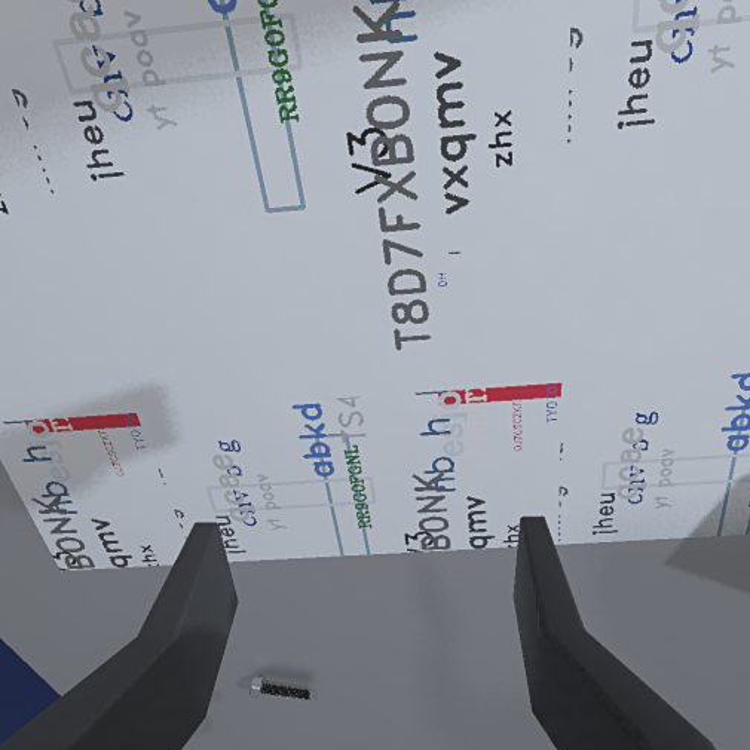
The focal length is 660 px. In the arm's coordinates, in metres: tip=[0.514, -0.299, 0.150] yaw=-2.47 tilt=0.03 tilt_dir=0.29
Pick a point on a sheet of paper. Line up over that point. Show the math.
Sheet of paper: pixel (410, 271)
Going straight down, the gripper lands at: (399, 321)
Error right in the image ≈ 0.004 m
Error up in the image ≈ 0.018 m
Image right, in the arm's axes = (cos(yaw), sin(yaw)) = (cos(-2.47), sin(-2.47)) = (-0.783, -0.622)
Image up, in the arm's axes = (-sin(yaw), cos(yaw)) = (0.622, -0.783)
Move = error right × image right + error up × image up = 0.004 × (-0.783, -0.622) + 0.018 × (0.622, -0.783) = (0.008, -0.017) m
New position = tip + move = (0.514, -0.299) + (0.008, -0.017) = (0.522, -0.316) m
Distance to move = √(0.008² + (-0.017)²) = 0.019 m
Lined up already (within 0.02 m)? 0.019 < 0.02, so yes
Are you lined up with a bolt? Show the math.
Bolt: pixel (278, 689)
Going straight down, the gripper lands at: (399, 321)
Error right in the image ≈ -0.063 m
Error up in the image ≈ -0.187 m
Image right, in the arm's axes = (cos(yaw), sin(yaw)) = (cos(-2.47), sin(-2.47)) = (-0.783, -0.622)
Image up, in the arm's axes = (-sin(yaw), cos(yaw)) = (0.622, -0.783)
Move = error right × image right + error up × image up = -0.063 × (-0.783, -0.622) + (-0.187) × (0.622, -0.783) = (-0.067, 0.186) m
New position = tip + move = (0.514, -0.299) + (-0.067, 0.186) = (0.447, -0.113) m
Distance to move = √((-0.067)² + 0.186²) = 0.198 m
Lined up (within 0.02 m)? 0.198 ≥ 0.02, so no
